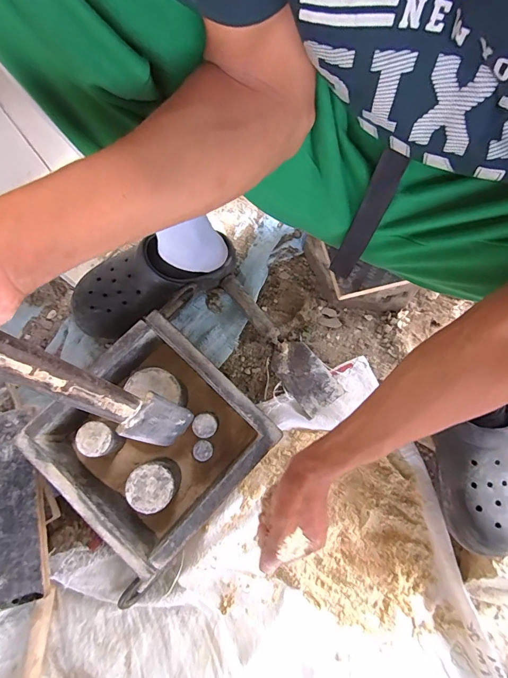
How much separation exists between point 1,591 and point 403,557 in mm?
527

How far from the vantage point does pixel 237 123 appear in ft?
0.906

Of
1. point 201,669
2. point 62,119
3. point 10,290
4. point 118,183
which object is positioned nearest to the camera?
point 10,290

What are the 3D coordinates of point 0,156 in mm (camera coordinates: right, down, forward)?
(-267, -192, 395)

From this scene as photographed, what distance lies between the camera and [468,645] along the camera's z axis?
508 mm

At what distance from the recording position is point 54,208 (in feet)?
0.759

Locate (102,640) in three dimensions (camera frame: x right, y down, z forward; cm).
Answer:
(-20.9, 41.5, 51.7)

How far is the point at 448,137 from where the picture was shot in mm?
256

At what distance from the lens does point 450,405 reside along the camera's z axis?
0.317 m

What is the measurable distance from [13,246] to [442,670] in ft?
2.332

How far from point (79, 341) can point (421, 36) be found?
0.575 m

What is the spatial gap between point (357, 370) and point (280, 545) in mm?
314

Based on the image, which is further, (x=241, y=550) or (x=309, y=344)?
(x=309, y=344)

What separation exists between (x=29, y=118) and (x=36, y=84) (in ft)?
0.364

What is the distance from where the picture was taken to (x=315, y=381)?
603 millimetres

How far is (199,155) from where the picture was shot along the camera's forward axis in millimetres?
267

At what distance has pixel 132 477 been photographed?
460mm

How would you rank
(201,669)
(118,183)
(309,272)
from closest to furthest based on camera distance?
1. (118,183)
2. (201,669)
3. (309,272)

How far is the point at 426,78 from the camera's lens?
23.8 cm

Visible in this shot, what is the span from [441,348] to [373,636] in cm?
43.9

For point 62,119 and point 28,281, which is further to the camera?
point 62,119

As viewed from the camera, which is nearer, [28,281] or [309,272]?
[28,281]

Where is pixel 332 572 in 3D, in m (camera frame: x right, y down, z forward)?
(0.112, 0.334, 0.538)
